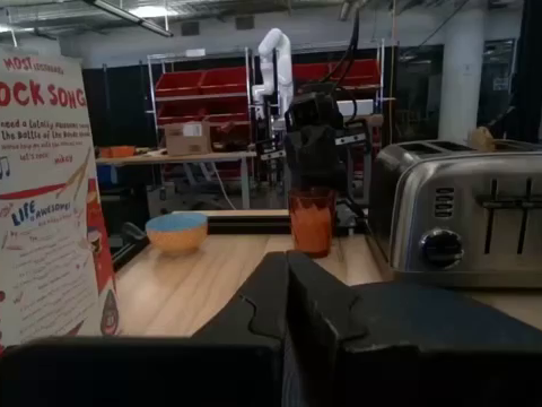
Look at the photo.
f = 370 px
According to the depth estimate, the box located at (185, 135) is 3.06 metres from the camera.
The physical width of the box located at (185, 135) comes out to 0.25 metres.
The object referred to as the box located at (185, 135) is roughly 0.37 metres long.
